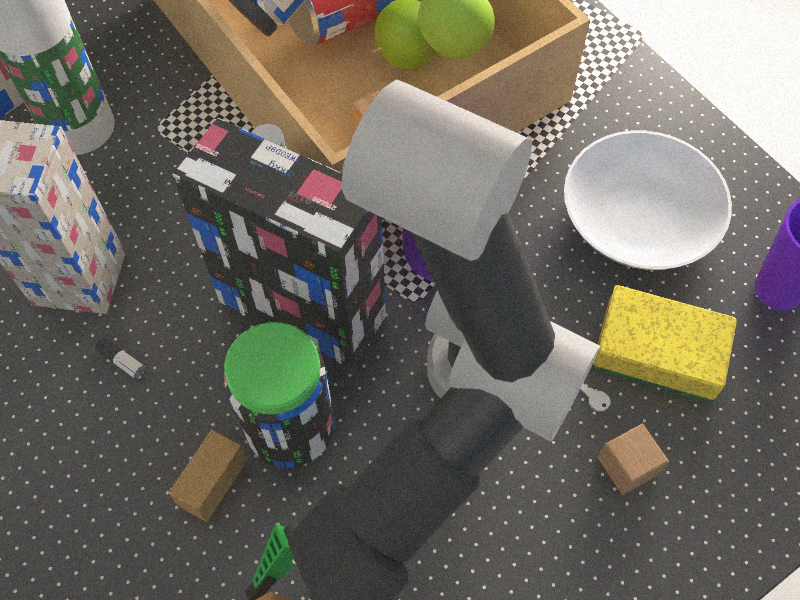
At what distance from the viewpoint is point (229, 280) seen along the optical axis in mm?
846

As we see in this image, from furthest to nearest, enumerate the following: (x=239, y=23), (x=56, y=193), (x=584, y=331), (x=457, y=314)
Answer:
1. (x=239, y=23)
2. (x=584, y=331)
3. (x=56, y=193)
4. (x=457, y=314)

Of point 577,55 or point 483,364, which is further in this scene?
point 577,55

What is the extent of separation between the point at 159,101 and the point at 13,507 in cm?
45.4

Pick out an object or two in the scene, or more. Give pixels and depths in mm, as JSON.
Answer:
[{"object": "box", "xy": [53, 222], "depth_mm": 765}, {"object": "sponge", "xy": [665, 343], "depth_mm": 845}]

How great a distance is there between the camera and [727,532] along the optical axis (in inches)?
31.61

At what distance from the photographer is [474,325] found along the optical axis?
1.681 feet

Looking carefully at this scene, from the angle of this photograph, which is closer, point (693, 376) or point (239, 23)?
point (693, 376)

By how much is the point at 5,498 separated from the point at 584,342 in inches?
21.38

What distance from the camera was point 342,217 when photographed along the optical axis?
0.702 meters

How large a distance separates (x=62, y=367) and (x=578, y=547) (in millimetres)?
495

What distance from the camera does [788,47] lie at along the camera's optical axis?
2.086 metres

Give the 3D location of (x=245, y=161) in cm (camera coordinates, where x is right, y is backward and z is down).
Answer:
(-11.9, -72.6, -10.7)

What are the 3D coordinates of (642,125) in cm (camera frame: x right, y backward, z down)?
(25.9, -100.7, -18.7)

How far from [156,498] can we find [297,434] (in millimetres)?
155

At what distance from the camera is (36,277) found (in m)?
0.852

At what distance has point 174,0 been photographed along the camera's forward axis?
1011 millimetres

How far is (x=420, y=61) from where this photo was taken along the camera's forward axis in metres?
1.006
